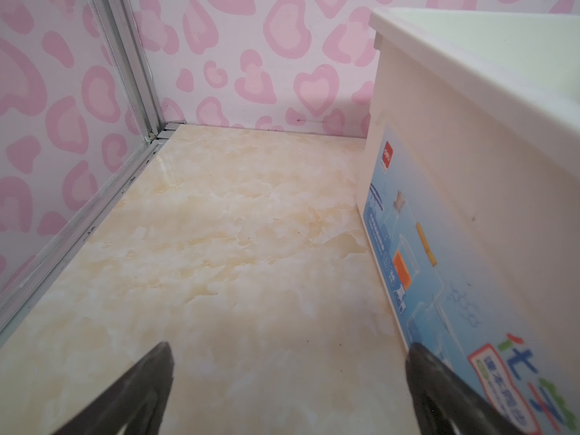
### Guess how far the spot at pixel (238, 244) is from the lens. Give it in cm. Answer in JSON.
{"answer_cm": 24.8}

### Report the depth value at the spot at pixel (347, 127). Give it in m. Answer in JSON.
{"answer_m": 0.438}

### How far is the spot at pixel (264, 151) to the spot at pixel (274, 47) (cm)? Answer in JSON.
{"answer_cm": 14.8}

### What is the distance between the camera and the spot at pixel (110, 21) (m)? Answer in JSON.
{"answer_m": 0.335}

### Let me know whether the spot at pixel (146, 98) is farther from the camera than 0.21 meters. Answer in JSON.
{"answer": true}

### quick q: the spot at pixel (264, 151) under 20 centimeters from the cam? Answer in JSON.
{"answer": false}

